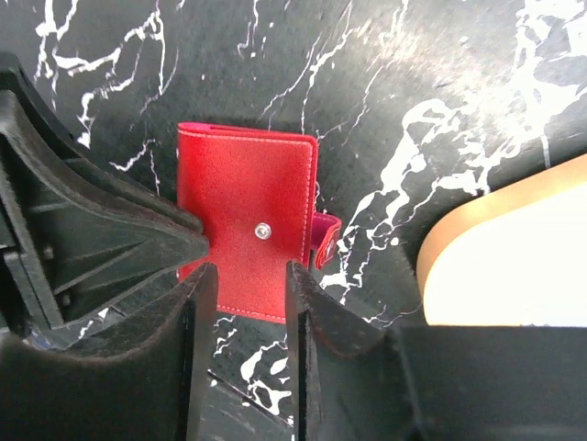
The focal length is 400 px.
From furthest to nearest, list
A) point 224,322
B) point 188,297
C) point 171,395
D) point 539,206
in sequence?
point 224,322, point 539,206, point 188,297, point 171,395

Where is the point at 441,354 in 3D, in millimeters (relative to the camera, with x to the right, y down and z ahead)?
(12, 11, 33)

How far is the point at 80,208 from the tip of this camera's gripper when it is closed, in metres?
0.071

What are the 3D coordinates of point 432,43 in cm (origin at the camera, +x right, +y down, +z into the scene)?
(6.5, -8.3, 19.0)

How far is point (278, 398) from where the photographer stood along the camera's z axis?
0.262 m

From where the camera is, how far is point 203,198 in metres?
0.210

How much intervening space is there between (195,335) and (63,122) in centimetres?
18.8

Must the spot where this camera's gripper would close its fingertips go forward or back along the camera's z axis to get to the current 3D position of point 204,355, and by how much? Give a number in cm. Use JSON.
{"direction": "back", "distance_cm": 2.0}

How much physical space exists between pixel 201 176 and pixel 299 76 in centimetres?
7.2

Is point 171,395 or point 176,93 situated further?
point 176,93

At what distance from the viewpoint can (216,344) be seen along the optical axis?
0.258m

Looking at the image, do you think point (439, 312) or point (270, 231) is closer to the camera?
point (439, 312)

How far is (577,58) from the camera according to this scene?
0.184 m

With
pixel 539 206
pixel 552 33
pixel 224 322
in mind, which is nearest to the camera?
pixel 539 206

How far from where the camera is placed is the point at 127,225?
6.68 inches

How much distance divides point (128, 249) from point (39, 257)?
4.0 cm

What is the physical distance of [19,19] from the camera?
0.216 meters

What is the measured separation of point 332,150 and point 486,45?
8.4cm

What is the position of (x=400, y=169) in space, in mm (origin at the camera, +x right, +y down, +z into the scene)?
(55, -26, 209)

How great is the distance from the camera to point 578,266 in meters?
0.192

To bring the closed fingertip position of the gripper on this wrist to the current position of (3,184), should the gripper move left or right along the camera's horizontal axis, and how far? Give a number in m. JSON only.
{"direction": "left", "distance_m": 0.074}

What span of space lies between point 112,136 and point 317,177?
12.3 cm

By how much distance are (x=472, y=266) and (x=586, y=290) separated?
0.067 metres

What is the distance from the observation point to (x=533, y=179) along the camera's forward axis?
18.6 cm

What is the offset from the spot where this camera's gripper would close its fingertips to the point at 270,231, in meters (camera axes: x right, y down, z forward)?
(0.004, -0.014, 0.062)

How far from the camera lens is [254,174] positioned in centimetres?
20.1

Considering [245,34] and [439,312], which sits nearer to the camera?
[439,312]
